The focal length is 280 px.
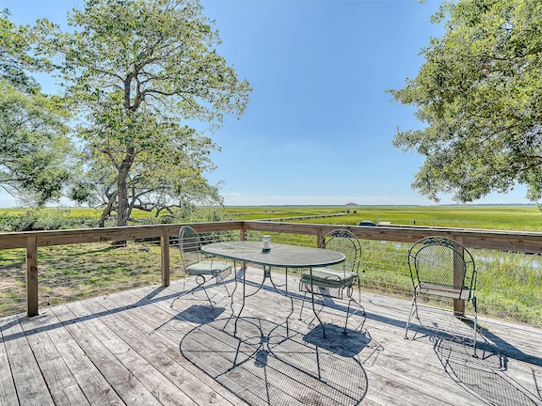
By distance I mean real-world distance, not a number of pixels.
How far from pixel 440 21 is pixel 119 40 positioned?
30.4 ft

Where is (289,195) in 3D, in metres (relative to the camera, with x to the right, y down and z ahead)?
(1.55, -0.59, 24.04)

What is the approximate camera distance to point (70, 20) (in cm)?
846

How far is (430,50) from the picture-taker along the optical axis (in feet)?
16.0

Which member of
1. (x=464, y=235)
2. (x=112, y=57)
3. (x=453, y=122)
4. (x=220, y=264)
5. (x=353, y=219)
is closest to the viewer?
(x=464, y=235)

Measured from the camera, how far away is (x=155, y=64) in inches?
379

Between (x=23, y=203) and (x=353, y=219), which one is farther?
(x=353, y=219)

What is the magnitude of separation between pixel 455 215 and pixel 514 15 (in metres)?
29.8

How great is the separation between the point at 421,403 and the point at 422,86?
538 cm

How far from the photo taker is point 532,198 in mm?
7579

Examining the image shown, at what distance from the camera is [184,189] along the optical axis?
1116 cm

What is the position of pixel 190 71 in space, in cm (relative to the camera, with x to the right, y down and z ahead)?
(-269, -436, 929)

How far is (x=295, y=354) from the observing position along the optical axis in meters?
2.22

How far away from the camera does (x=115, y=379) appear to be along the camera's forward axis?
6.21 ft

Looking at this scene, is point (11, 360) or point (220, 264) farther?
point (220, 264)

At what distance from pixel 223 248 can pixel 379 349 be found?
1780 mm

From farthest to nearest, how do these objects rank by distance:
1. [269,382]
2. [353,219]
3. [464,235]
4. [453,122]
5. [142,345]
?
[353,219], [453,122], [464,235], [142,345], [269,382]

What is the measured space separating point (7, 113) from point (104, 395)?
10394mm

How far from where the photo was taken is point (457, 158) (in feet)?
22.9

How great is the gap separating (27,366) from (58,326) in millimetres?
782

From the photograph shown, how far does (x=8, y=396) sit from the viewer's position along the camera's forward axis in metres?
1.73

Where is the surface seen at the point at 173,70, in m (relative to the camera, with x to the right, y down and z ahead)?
(-3.22, -4.38, 9.19)

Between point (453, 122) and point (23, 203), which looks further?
point (23, 203)
